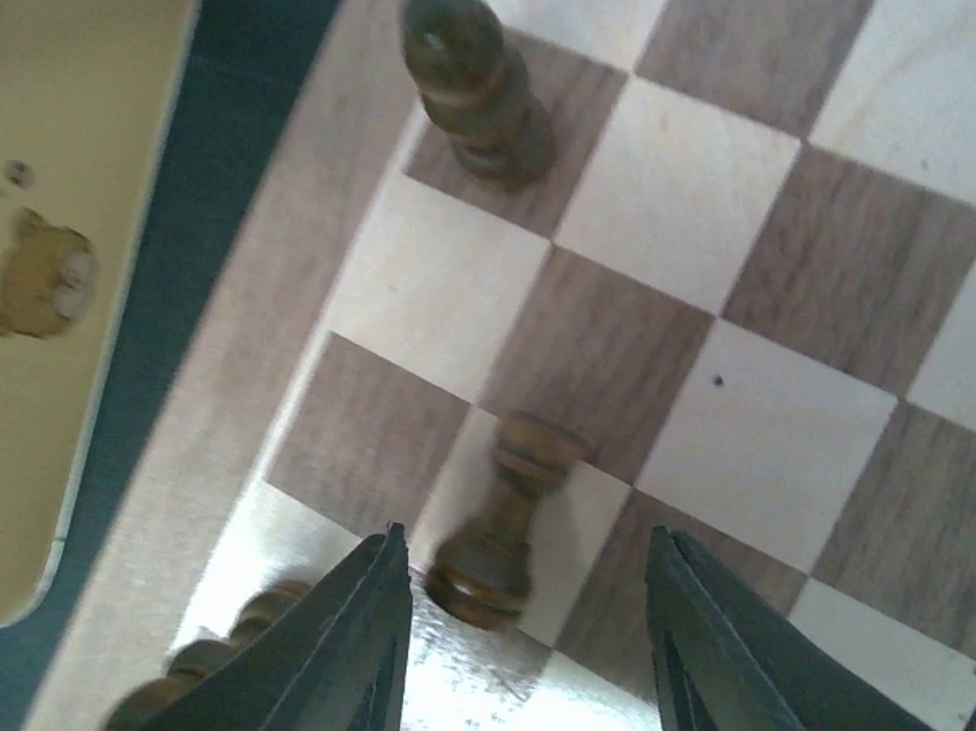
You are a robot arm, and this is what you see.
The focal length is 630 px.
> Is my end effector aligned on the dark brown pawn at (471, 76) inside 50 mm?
No
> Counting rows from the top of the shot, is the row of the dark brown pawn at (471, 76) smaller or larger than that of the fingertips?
Smaller
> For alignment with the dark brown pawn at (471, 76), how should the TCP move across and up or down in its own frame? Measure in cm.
0.7 left; 6.8 up
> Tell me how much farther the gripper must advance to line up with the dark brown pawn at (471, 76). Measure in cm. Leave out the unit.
0.8
